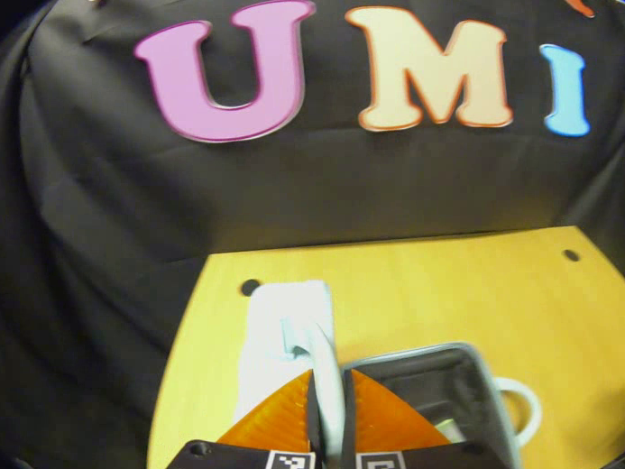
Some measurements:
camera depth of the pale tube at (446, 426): 30.0 centimeters.
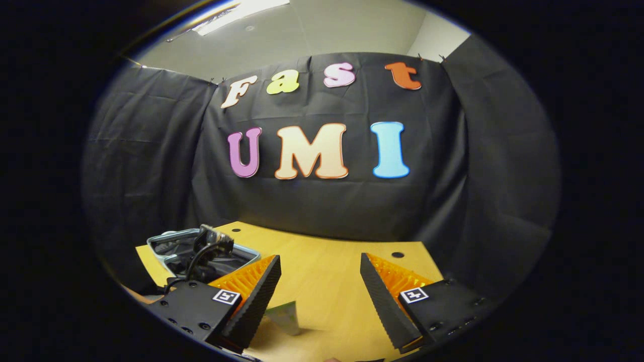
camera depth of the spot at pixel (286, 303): 31.5 centimeters.
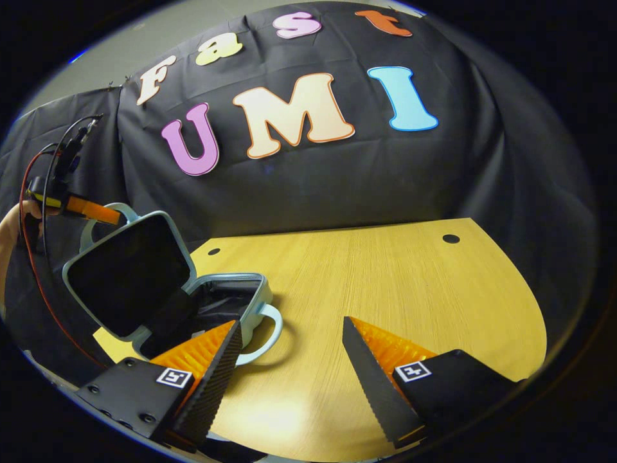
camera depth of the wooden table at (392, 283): 42.7 centimeters.
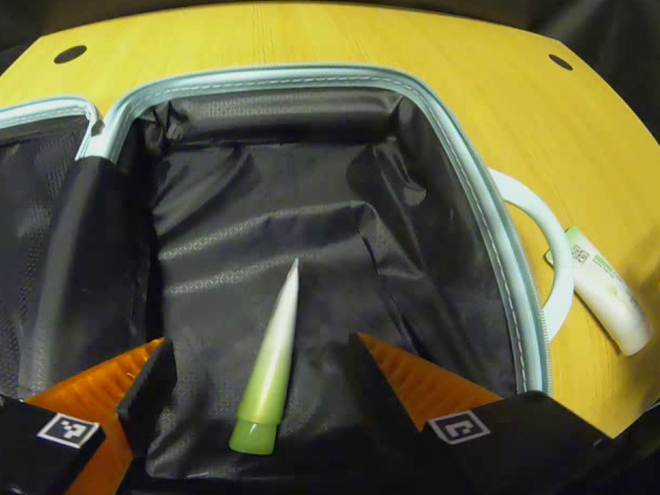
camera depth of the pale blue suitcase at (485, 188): 18.3 centimeters.
